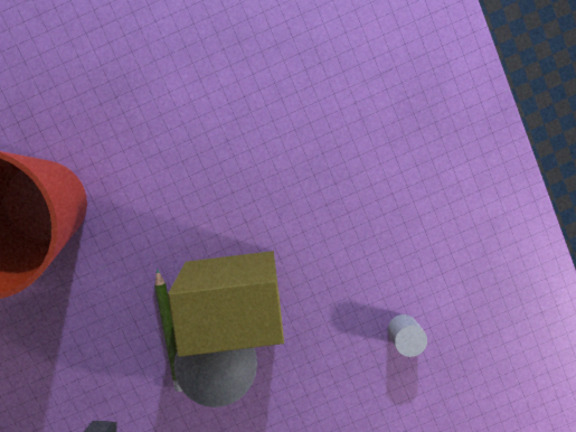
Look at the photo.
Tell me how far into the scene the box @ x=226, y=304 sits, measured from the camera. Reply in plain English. Around 334 millimetres.
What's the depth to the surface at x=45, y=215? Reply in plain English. Estimated at 396 millimetres.
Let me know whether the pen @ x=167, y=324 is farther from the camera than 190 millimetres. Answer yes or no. yes
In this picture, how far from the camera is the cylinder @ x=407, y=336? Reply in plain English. Close to 402 millimetres.
